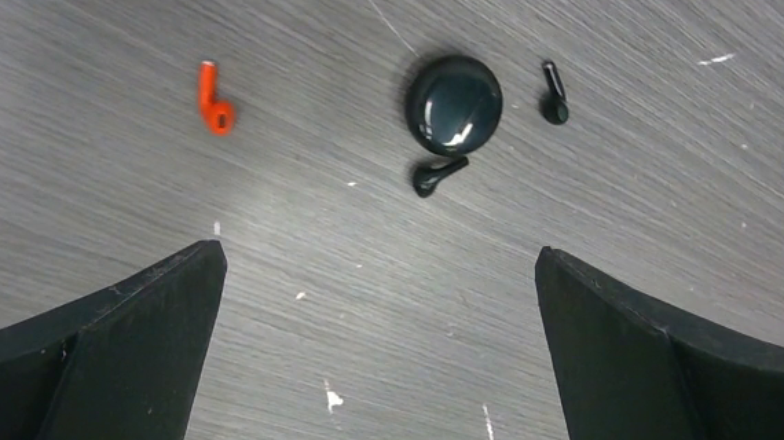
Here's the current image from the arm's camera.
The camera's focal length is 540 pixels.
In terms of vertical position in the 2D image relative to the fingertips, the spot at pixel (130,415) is further down.
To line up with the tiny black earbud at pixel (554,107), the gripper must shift right.
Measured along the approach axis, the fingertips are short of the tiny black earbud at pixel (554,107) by 5.0 inches.
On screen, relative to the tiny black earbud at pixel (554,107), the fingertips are lower.
